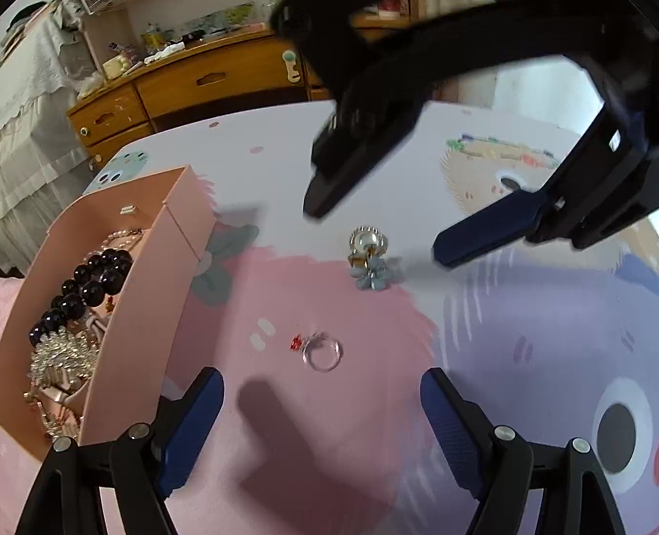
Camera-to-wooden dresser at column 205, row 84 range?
roughly 64.3 cm
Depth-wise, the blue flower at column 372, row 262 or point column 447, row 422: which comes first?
point column 447, row 422
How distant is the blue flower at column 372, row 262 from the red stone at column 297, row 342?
roughly 5.6 cm
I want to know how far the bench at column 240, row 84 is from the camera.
roughly 65.2 cm
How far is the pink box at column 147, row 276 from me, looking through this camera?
roughly 12.2 cm
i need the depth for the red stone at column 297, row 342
roughly 13.6 cm
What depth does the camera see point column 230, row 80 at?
roughly 64.1 cm
